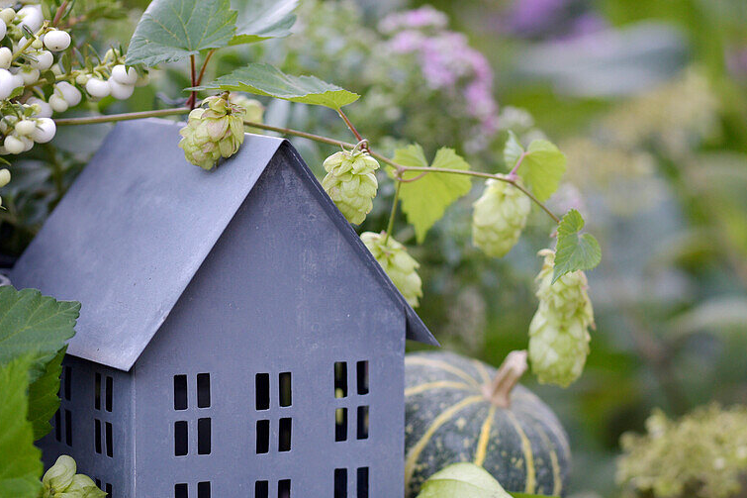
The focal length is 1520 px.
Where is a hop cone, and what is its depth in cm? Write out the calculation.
Location: (560, 326)
Edge pixels: (554, 252), (557, 385)
Span in the image = sqrt((557 - 554)**2 + (385 - 252)**2) = 133 px
Actual span ~ 4.7 cm
Distance from the camera = focal length * actual span / span in the image = 1520 * 4.7 / 133 = 53.7 cm
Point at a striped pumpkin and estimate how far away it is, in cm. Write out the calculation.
Location: (480, 423)
Edge pixels: (404, 390), (569, 464)
Span in the image = sqrt((569 - 404)**2 + (464 - 390)**2) = 181 px
Actual span ~ 7.2 cm
Distance from the camera = focal length * actual span / span in the image = 1520 * 7.2 / 181 = 60.5 cm
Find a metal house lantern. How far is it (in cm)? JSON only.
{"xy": [224, 353], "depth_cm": 50.8}
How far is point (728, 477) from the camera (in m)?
0.68
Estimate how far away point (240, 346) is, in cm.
51.1
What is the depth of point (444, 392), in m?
0.60
